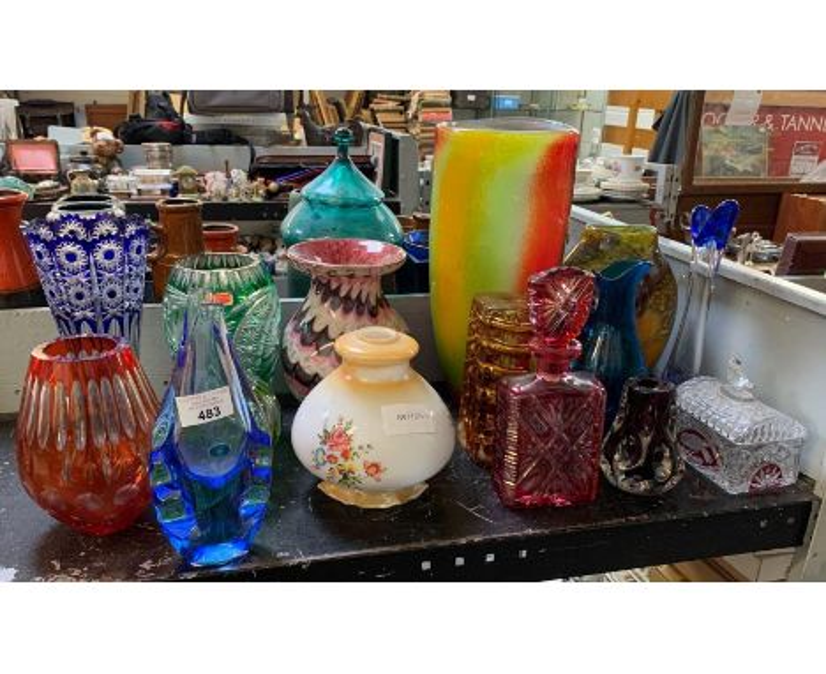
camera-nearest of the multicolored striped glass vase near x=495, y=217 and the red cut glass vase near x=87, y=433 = The red cut glass vase
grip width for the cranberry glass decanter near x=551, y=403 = 10.8 centimetres
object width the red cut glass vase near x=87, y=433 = 12.5 centimetres
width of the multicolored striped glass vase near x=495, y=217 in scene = 15.2 centimetres
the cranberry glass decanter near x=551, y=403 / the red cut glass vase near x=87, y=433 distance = 44.7 centimetres
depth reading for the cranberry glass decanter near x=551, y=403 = 111.2 centimetres
